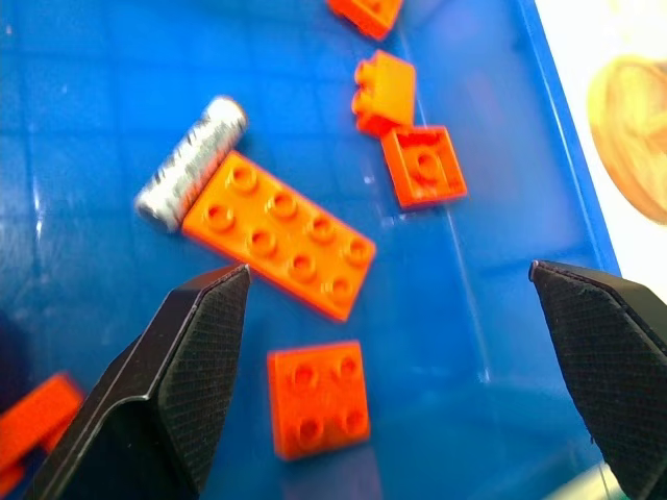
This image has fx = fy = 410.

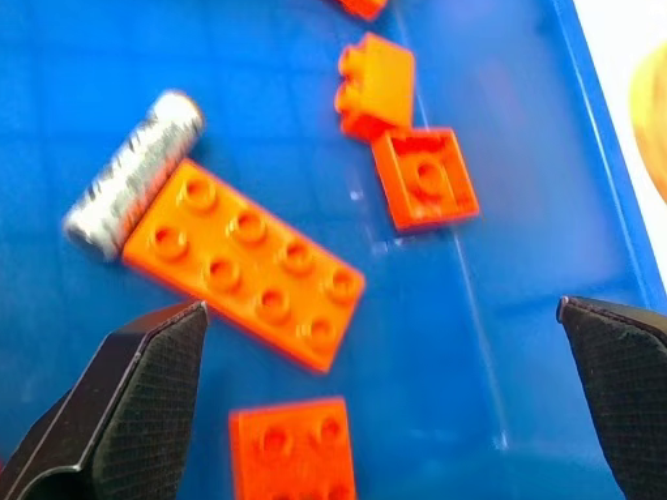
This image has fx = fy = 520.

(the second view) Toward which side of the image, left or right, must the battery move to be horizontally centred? Right.
